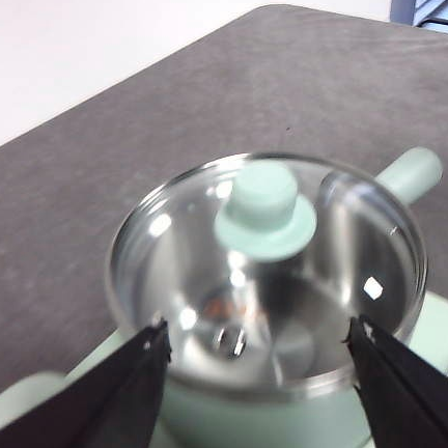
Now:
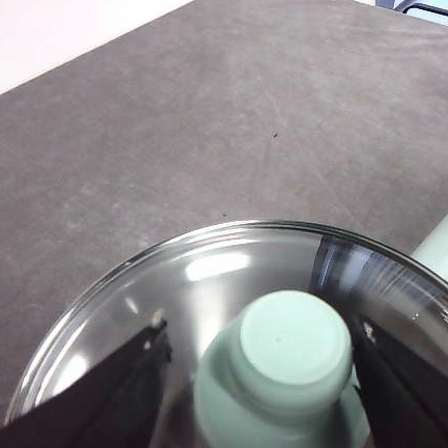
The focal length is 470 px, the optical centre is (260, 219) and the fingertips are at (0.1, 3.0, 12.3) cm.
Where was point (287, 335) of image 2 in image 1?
[262, 176]
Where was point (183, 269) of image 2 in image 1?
[211, 186]
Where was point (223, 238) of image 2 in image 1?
[237, 168]
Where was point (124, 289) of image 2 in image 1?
[179, 195]
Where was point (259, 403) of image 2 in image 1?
[248, 214]
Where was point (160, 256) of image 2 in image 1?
[198, 178]
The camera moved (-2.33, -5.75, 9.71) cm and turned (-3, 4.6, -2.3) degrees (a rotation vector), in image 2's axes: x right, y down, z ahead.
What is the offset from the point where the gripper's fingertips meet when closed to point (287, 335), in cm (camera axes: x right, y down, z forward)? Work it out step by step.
Match in image 1: (262, 176)
Lens distortion: small
Corrected for the turn = (262, 176) rotated by (3, -4.6, 2.3) degrees = (226, 150)
Disparity in y = 150 - 335 = -185 px
Pixels from centre = 150 - 219 = -69 px
Depth = (focal length · move down - pixels from centre · move ahead) / disparity = (470 · (-5.75) - (-69) · 9.71) / (-185) = (-2702.5 - (-669.99)) / (-185) = -2032.51 / (-185) = 11.0 cm
Right of the camera = (x - centre x) · depth / focal length = (287 - 260) · 11.0 / 470 = 0.6 cm
Down from the camera = (y - centre y) · depth / focal length = (335 - 219) · 11.0 / 470 = 2.7 cm
From the fingertips = (right, down, depth) - fingertips = (0.6, 2.7, 11.0) - (0.1, 3.0, 12.3) = (0.5, -0.3, -1.3) cm
Is that point where the fingertips would close? yes
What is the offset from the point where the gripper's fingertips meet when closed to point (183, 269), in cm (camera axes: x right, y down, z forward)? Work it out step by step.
Match in image 1: (211, 186)
Lens distortion: small
Corrected for the turn = (211, 186) rotated by (3, -4.6, 2.3) degrees = (174, 158)
Disparity in y = 158 - 269 = -111 px
Pixels from centre = 158 - 219 = -61 px
Depth = (focal length · move down - pixels from centre · move ahead) / disparity = (470 · (-5.75) - (-61) · 9.71) / (-111) = (-2702.5 - (-592.31)) / (-111) = -2110.19 / (-111) = 19.0 cm
Right of the camera = (x - centre x) · depth / focal length = (183 - 260) · 19.0 / 470 = -3.1 cm
Down from the camera = (y - centre y) · depth / focal length = (269 - 219) · 19.0 / 470 = 2.0 cm
From the fingertips = (right, down, depth) - fingertips = (-3.1, 2.0, 19.0) - (0.1, 3.0, 12.3) = (-3.2, -1.0, 6.7) cm
Is that point where the fingertips would close? no
